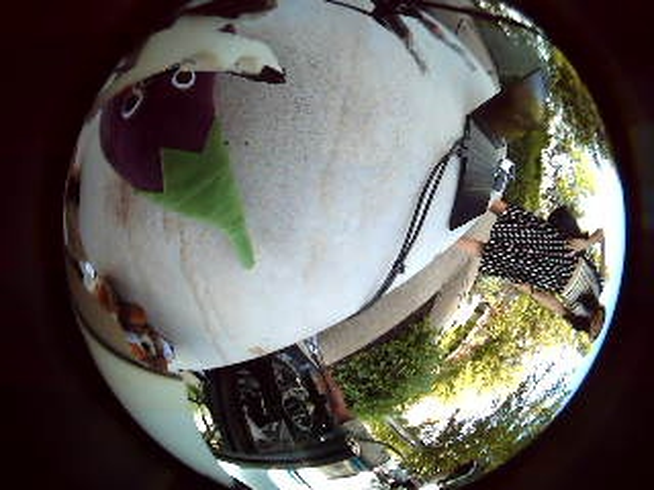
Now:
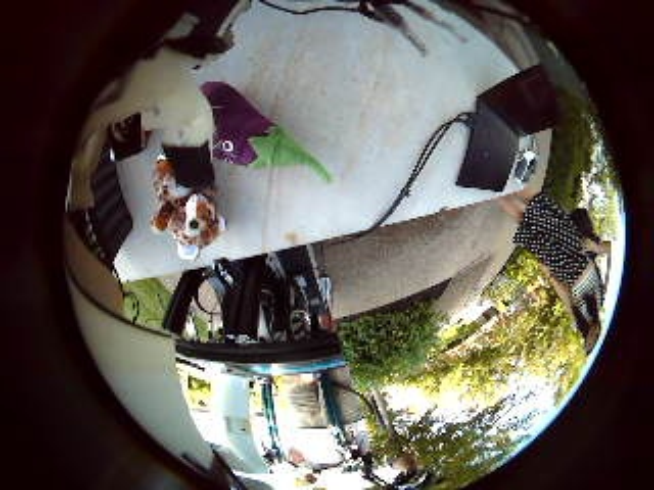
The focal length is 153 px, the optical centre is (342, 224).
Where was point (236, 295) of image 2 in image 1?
[220, 407]
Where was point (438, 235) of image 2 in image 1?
hidden
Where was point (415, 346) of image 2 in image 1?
[420, 367]
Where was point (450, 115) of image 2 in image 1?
[441, 148]
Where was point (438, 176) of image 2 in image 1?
[431, 229]
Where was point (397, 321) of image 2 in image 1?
[395, 350]
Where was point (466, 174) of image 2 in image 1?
[458, 212]
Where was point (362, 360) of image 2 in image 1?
[370, 398]
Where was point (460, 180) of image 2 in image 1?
[452, 222]
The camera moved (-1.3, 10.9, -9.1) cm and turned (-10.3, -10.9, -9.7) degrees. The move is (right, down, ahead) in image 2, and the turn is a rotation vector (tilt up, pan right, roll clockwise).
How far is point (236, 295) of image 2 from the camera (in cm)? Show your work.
Match in image 1: (220, 407)
Lens distortion: too large to triangulate
Estimated depth ≈ 26.4 cm
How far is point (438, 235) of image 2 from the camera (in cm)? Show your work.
Match in image 1: hidden, so can't triangulate
Estimated depth ≈ 120.8 cm
